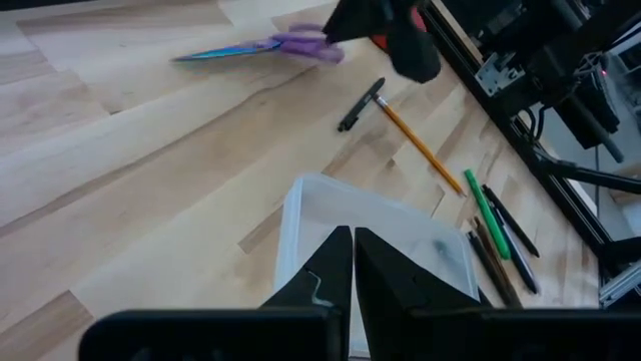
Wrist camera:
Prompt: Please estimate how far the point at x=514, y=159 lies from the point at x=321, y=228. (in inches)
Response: 20.1 in

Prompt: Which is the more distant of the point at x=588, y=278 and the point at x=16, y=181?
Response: the point at x=588, y=278

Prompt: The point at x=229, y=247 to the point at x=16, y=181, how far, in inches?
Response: 5.4 in

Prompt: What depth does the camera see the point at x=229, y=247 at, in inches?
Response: 9.9 in

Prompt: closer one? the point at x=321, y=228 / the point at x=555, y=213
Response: the point at x=321, y=228

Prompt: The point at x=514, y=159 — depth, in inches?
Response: 25.0 in

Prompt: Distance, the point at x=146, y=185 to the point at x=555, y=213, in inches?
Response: 28.4 in

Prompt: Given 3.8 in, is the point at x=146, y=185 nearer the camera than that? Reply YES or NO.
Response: NO

